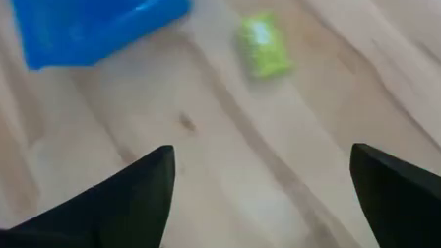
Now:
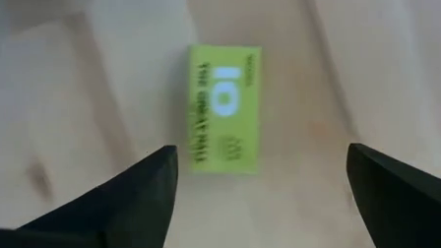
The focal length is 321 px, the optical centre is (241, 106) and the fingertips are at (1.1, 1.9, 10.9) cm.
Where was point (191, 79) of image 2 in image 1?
[244, 34]
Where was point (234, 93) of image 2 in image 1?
[266, 32]
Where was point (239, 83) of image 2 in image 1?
[267, 28]
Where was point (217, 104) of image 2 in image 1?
[259, 40]
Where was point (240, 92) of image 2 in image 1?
[269, 31]
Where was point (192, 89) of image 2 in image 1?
[245, 37]
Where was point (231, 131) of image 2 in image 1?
[269, 49]
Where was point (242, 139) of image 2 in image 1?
[276, 51]
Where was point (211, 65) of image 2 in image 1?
[251, 25]
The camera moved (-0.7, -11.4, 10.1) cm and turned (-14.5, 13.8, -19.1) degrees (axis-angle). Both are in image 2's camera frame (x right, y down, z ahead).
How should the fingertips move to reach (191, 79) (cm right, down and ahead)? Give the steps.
Same point in image 1: (244, 34)
Lens distortion: small
With the camera's turn undone = (244, 34) rotated by (14.5, -13.8, 19.1) degrees = (204, -68)
Parallax in y = -68 - 79 = -147 px
Pixels from centre = -68 - 106 = -174 px
Depth = (focal length · move down - pixels from centre · move ahead) / parallax = (321 · (-11.4) - (-174) · 10.1) / (-147) = (-3659.4 - (-1757.4)) / (-147) = -1902 / (-147) = 12.9 cm
Right of the camera = (x - centre x) · depth / focal length = (191 - 241) · 12.9 / 321 = -2.0 cm
Down from the camera = (y - centre y) · depth / focal length = (79 - 106) · 12.9 / 321 = -1.1 cm
Offset = (right, down, depth) - fingertips = (-2.0, -1.1, 12.9) - (1.1, 1.9, 10.9) = (-3.1, -3.0, 2.0) cm
Between the fingers? no
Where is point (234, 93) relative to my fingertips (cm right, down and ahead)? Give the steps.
Same point in image 1: (266, 32)
Lens distortion: small
With the camera's turn undone = (266, 32) rotated by (14.5, -13.8, 19.1) degrees = (228, -59)
Parallax in y = -59 - 93 = -152 px
Pixels from centre = -59 - 106 = -165 px
Depth = (focal length · move down - pixels from centre · move ahead) / parallax = (321 · (-11.4) - (-165) · 10.1) / (-152) = (-3659.4 - (-1666.5)) / (-152) = -1992.9 / (-152) = 13.1 cm
Right of the camera = (x - centre x) · depth / focal length = (234 - 241) · 13.1 / 321 = -0.3 cm
Down from the camera = (y - centre y) · depth / focal length = (93 - 106) · 13.1 / 321 = -0.5 cm
Offset = (right, down, depth) - fingertips = (-0.3, -0.5, 13.1) - (1.1, 1.9, 10.9) = (-1.4, -2.4, 2.2) cm
Between the fingers? no
